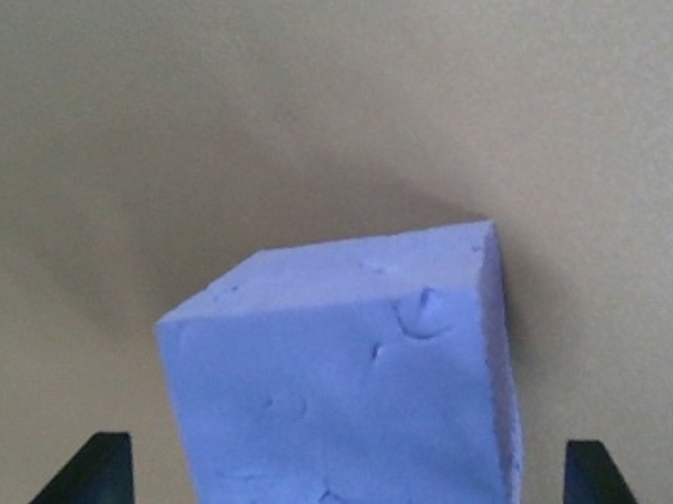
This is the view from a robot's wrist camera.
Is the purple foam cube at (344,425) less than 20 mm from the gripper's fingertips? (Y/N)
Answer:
N
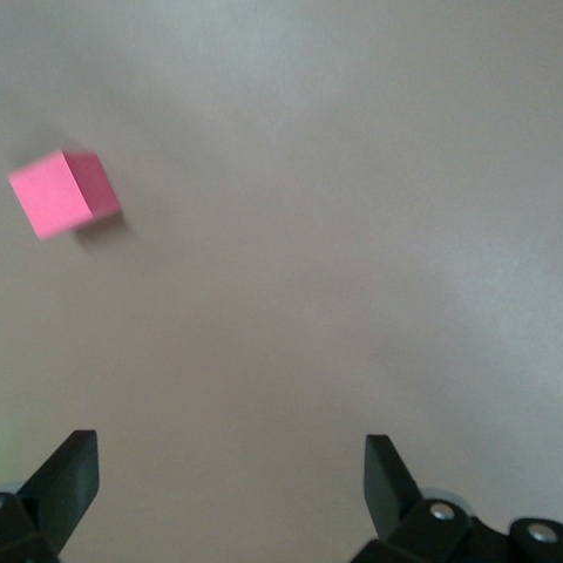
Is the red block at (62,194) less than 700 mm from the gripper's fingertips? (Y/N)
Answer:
Y
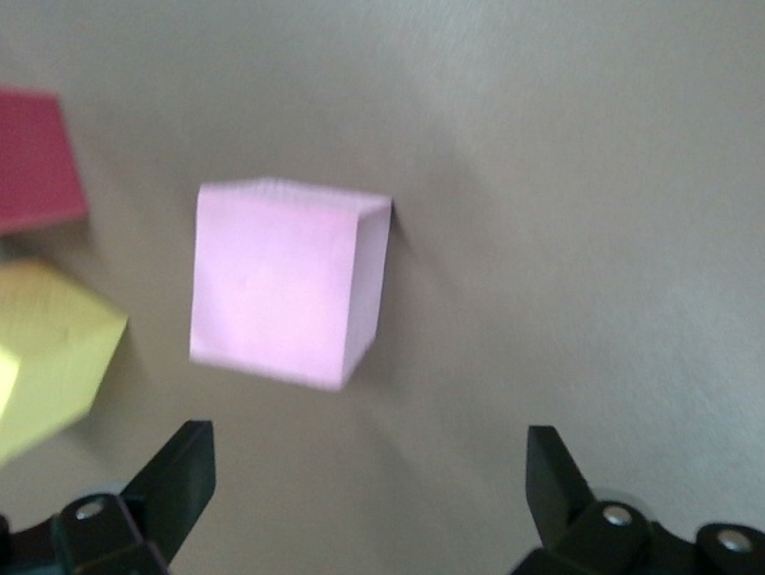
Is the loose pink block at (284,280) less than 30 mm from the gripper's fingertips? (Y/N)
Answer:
N
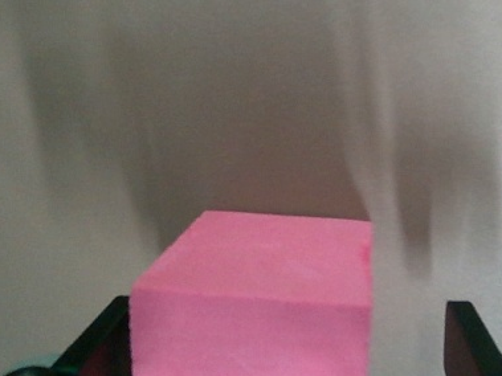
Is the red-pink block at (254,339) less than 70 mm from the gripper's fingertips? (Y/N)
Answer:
Y
